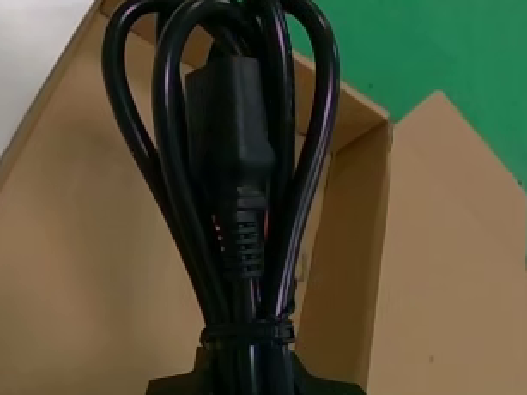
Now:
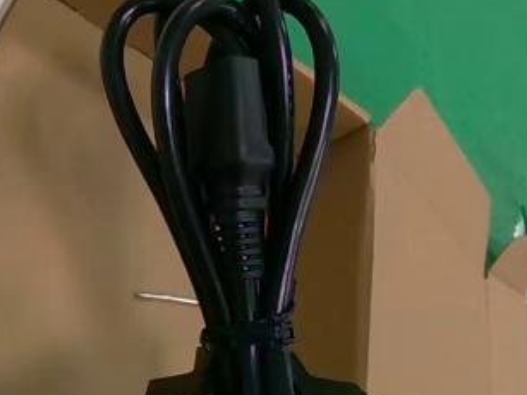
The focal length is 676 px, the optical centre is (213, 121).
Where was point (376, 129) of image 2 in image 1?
[394, 124]
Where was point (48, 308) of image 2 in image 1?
[113, 255]
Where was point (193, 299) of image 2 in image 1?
hidden
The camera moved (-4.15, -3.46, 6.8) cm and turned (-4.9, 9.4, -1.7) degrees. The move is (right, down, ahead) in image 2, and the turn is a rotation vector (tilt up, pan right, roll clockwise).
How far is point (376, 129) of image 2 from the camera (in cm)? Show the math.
Same point in image 1: (394, 124)
Lens distortion: small
With the camera's turn undone = (394, 124) rotated by (4.9, -9.4, 1.7) degrees = (280, 70)
Disparity in x = 280 − 376 = -96 px
Pixels from centre = 280 − 213 = 67 px
Depth = (focal length × move right − pixels from centre × move ahead) / disparity = (676 × (-4.15) − 67 × 6.8) / (-96) = (-2805.4 − 455.6) / (-96) = -3261 / (-96) = 34.0 cm
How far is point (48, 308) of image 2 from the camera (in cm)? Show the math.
Same point in image 1: (113, 255)
Lens distortion: small
With the camera's turn undone = (113, 255) rotated by (4.9, -9.4, 1.7) degrees = (-5, 195)
Disparity in y = 195 − 308 = -113 px
Pixels from centre = 195 − 121 = 74 px
Depth = (focal length × move down − pixels from centre × move ahead) / disparity = (676 × (-3.46) − 74 × 6.8) / (-113) = (-2338.96 − 503.2) / (-113) = -2842.16 / (-113) = 25.2 cm
